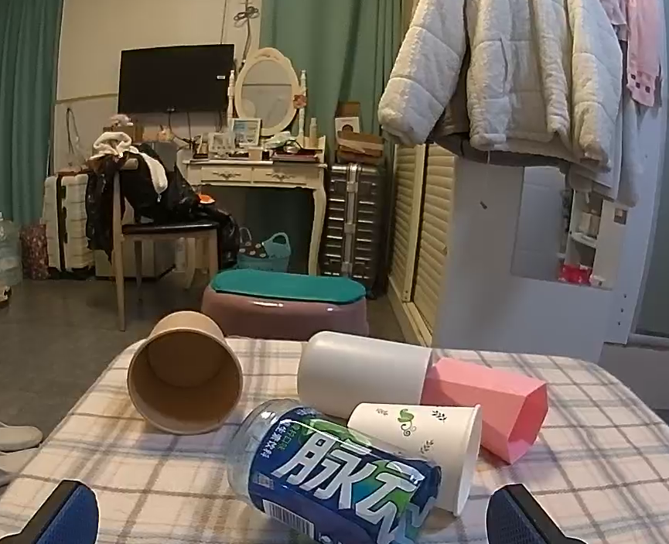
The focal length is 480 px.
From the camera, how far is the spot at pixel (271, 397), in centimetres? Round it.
Roughly 42 cm.
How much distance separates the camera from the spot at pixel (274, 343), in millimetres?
Roughly 540 mm.
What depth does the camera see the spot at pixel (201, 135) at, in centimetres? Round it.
Roughly 276 cm.
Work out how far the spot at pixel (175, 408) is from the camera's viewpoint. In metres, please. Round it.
Roughly 0.38 m.
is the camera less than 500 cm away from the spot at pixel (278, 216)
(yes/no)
Yes.
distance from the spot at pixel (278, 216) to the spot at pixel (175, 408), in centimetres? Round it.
Roughly 238 cm.
